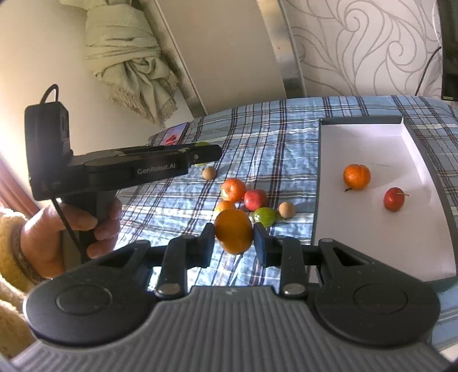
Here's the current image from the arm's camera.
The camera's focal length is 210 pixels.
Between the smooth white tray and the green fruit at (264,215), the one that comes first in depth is the smooth white tray.
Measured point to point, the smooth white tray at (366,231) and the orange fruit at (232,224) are 0.187 m apart.
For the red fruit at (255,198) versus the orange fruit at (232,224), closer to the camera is the orange fruit.
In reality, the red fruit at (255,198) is 0.031 m wide.
